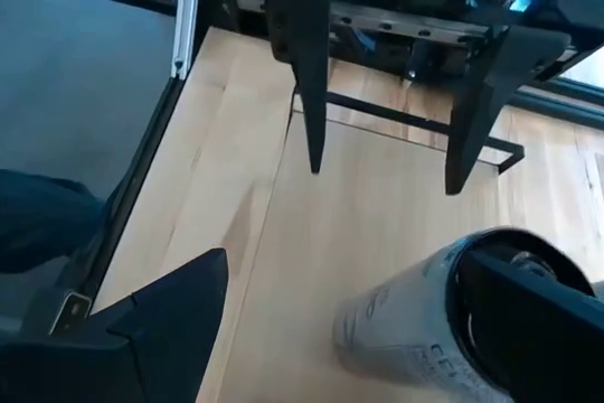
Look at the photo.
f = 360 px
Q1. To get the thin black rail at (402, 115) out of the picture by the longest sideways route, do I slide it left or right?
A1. left

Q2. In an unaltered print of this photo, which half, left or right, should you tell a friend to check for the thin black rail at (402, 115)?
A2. right

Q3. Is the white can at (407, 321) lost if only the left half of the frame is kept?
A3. yes

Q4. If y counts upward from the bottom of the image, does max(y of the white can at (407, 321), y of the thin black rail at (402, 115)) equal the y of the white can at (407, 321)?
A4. no

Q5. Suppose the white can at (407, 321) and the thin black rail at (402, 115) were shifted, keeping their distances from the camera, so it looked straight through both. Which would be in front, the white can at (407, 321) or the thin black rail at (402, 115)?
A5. the white can

